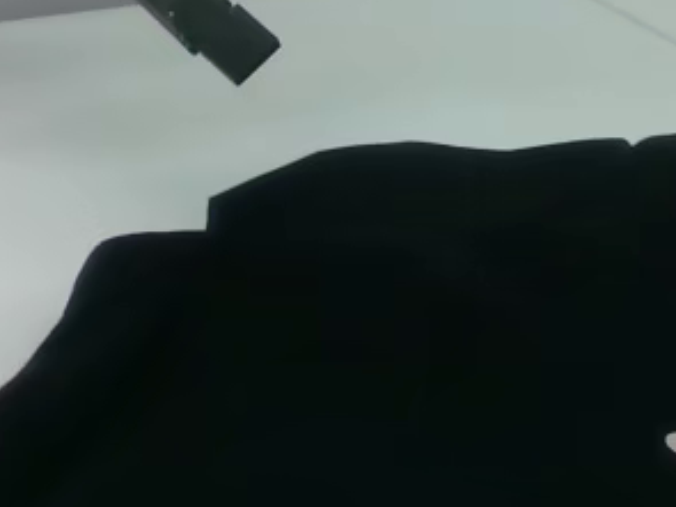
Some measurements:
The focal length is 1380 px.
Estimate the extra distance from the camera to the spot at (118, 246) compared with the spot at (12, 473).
The gap is 4.1 inches.

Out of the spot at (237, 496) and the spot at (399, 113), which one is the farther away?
It's the spot at (399, 113).

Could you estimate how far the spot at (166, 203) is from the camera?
The spot at (166, 203) sits about 21.5 inches away.

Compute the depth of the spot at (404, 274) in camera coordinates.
Approximately 18.8 inches.

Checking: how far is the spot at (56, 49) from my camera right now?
Its depth is about 27.7 inches.

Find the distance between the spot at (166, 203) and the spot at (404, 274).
That's roughly 4.6 inches.

